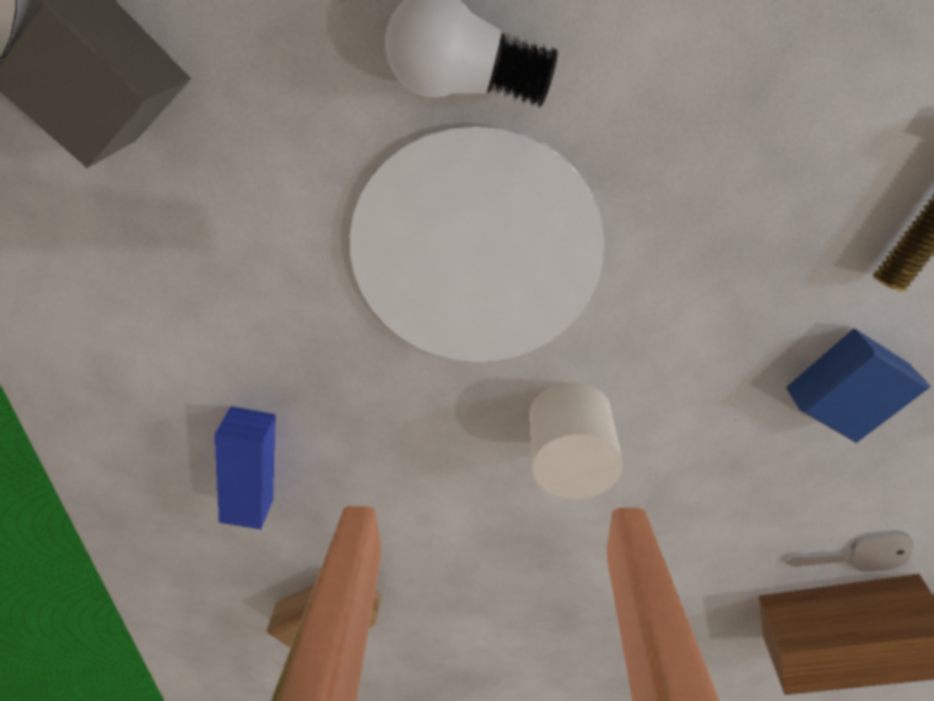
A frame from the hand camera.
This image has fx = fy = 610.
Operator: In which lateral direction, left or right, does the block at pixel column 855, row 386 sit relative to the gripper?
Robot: My answer: right.
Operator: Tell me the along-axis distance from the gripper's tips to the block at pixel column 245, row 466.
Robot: 107 mm ahead.
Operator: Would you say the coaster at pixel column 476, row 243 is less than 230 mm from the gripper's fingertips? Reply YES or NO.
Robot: YES
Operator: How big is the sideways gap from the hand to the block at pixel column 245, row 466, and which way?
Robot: Close to 105 mm to the left.
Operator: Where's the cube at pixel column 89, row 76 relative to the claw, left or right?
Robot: Looks like left.
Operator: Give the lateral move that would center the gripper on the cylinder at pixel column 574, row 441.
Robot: My estimate is 32 mm to the right.
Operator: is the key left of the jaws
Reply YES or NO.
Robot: NO
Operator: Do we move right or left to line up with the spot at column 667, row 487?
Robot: Pretty sure it's right.
